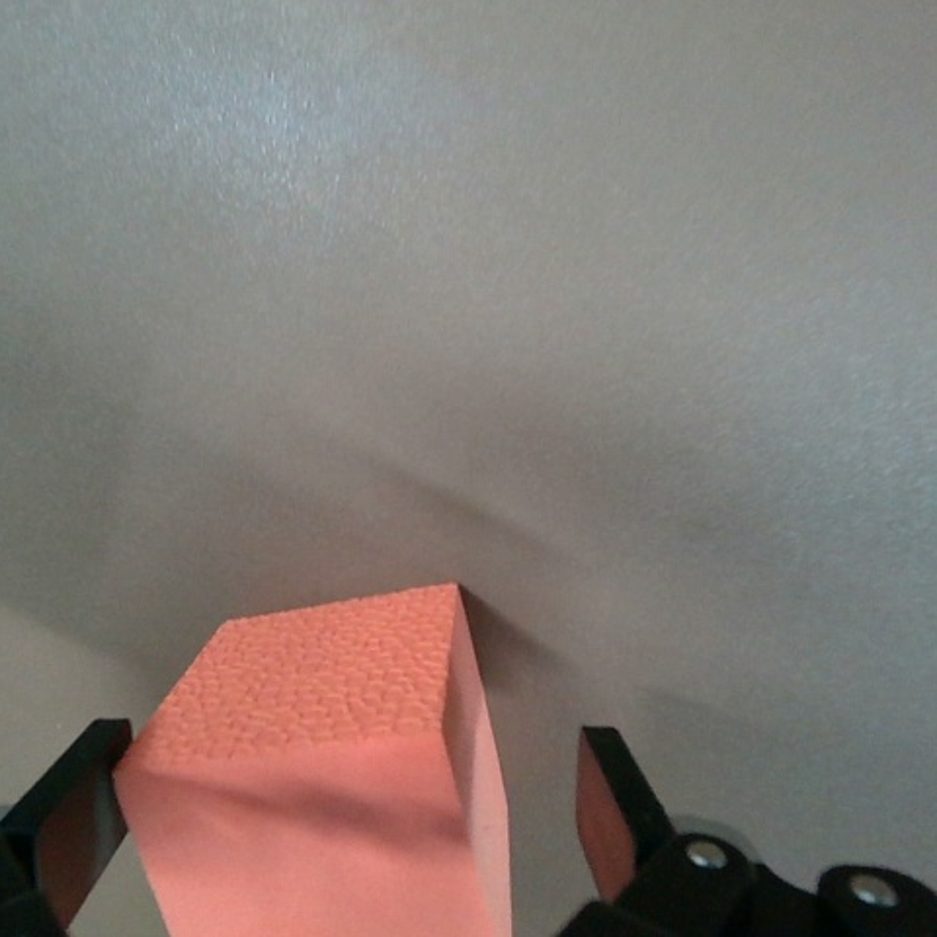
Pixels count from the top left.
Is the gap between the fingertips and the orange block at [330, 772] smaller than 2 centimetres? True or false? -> false
